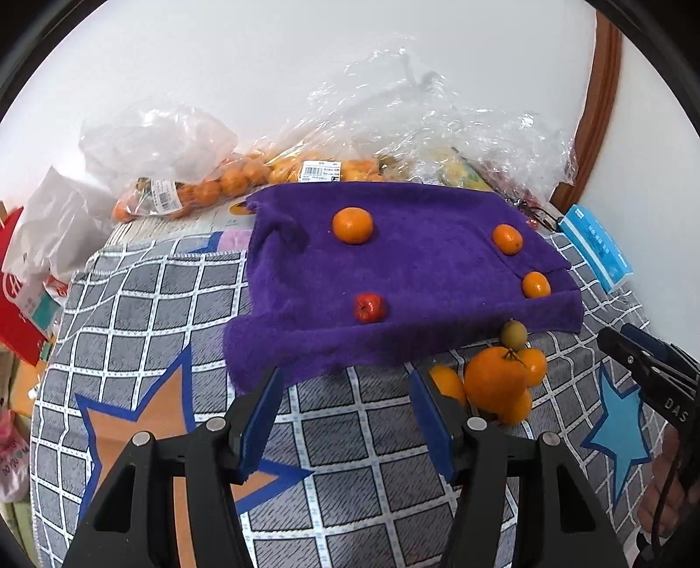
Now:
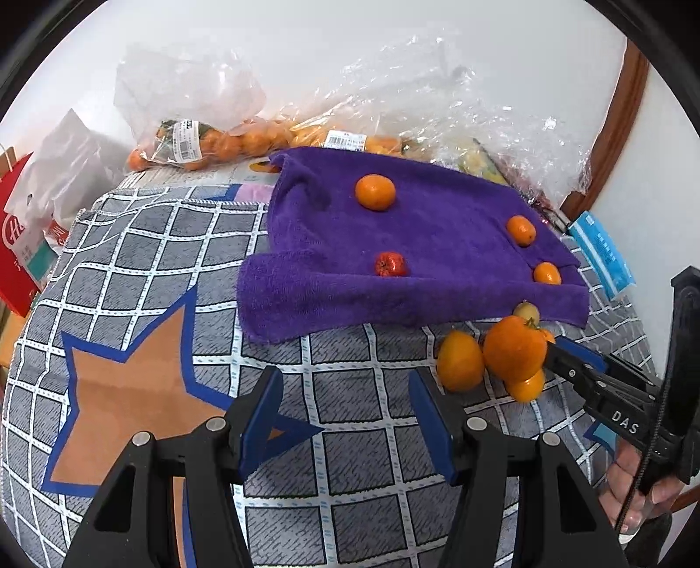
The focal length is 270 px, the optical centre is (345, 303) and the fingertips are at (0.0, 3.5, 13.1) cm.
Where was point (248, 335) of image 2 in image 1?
[239, 393]
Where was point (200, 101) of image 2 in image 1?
[169, 156]
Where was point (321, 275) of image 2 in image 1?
[298, 333]
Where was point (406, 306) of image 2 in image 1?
[385, 349]
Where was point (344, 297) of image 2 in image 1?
[322, 351]
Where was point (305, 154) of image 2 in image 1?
[279, 195]
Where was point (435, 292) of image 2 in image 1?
[415, 328]
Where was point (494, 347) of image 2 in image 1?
[475, 381]
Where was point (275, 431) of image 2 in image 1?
[271, 476]
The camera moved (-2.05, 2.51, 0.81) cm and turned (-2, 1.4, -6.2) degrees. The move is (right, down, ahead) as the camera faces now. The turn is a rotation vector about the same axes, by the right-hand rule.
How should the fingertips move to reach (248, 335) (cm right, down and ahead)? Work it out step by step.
Match in image 1: (239, 393)
Lens distortion: too large to triangulate
Estimated depth ≈ 15.0 cm
Right of the camera ≈ -5.7 cm
Down from the camera ≈ 1.9 cm
Offset = (right, down, depth) - fingertips = (-5.7, 1.9, 15.0) - (0.0, 3.5, 13.1) = (-5.7, -1.6, 1.9) cm
Is that point where the fingertips would close? no
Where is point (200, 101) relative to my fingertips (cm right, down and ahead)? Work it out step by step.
Match in image 1: (169, 156)
Lens distortion: too large to triangulate
Estimated depth ≈ 16.8 cm
Right of the camera ≈ -13.5 cm
Down from the camera ≈ -18.8 cm
Offset = (right, down, depth) - fingertips = (-13.5, -18.8, 16.8) - (0.0, 3.5, 13.1) = (-13.5, -22.3, 3.7) cm
Is that point where the fingertips would close? no
